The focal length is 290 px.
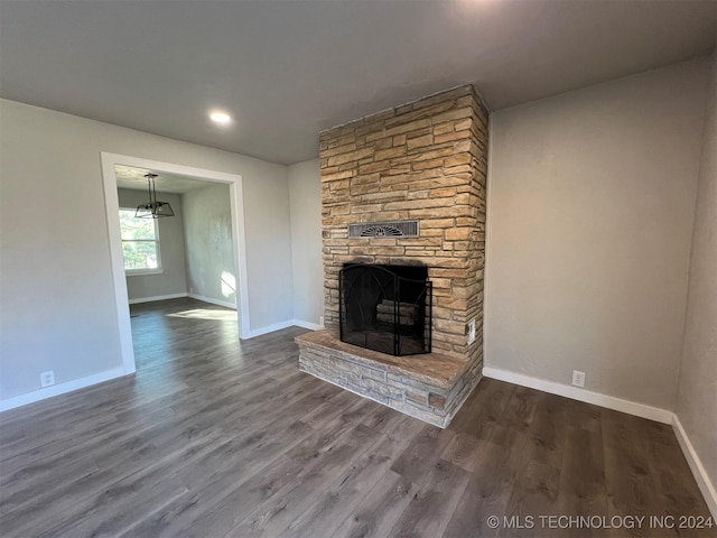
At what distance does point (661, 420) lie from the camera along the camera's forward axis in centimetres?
204

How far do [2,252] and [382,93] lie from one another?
3259 millimetres

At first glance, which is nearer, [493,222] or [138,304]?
[493,222]

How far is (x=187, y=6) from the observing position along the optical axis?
1.38m

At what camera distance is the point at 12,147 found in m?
2.28

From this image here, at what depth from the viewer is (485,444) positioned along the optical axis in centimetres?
188

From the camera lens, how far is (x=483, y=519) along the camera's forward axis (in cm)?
138

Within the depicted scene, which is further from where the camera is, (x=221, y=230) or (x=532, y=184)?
(x=221, y=230)

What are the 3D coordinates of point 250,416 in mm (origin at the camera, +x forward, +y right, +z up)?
(2207, -829, -1130)

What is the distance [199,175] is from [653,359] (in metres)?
4.61

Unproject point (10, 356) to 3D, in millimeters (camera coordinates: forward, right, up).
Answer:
(2334, -2822, -713)

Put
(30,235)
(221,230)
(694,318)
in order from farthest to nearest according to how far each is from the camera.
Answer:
(221,230)
(30,235)
(694,318)

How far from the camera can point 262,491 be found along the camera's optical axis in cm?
155

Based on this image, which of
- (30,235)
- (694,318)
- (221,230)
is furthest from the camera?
(221,230)

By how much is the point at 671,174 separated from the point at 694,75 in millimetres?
613

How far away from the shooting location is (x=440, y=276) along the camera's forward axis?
2.35 meters

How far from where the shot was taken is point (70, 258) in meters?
2.60

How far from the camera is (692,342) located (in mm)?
1781

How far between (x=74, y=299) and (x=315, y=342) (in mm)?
2226

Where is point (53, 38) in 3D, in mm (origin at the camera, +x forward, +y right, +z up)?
(1588, -1685, 1271)

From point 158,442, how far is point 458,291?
238 centimetres

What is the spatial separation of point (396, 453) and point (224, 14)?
2625mm
